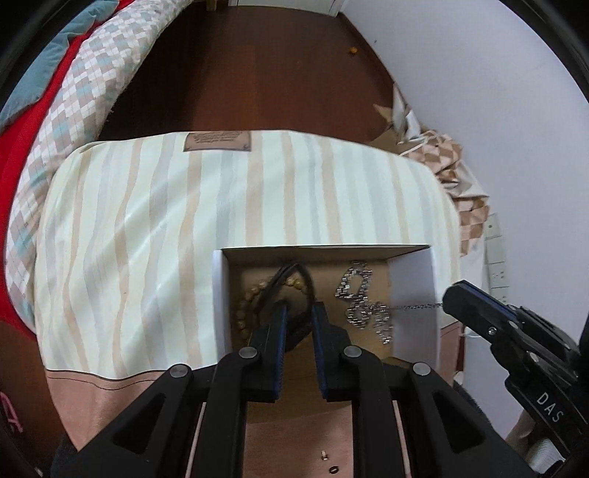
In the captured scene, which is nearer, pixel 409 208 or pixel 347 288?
pixel 347 288

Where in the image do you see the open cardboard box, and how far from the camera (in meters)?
[412,272], 0.199 meters

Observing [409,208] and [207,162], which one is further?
[409,208]

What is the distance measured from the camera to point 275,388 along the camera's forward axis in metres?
0.066

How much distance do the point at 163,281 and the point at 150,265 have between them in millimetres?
22

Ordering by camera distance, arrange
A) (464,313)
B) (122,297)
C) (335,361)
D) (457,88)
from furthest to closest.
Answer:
(457,88)
(122,297)
(464,313)
(335,361)

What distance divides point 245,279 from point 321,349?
131mm

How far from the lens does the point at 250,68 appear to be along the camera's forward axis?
0.801 m

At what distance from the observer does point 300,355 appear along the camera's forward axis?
20.1cm

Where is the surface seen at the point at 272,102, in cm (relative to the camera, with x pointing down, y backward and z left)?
(-60.6, -78.7, 9.6)

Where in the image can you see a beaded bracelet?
(245, 305)

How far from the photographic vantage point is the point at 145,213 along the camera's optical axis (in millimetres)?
185

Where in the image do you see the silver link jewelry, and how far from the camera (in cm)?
(363, 305), 22.4 cm

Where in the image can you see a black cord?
(307, 285)

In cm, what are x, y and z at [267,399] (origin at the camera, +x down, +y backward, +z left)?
(5.2, -6.5, 1.0)

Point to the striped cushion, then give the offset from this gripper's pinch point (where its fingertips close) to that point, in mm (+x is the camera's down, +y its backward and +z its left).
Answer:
(155, 228), offset (-55, -55, 135)

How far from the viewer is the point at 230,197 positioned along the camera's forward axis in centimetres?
20.9

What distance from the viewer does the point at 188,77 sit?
0.715 m

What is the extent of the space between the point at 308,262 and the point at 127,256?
0.180 m

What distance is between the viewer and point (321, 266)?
0.725ft

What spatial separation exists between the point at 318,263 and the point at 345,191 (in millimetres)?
90

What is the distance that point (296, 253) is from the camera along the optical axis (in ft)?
0.557
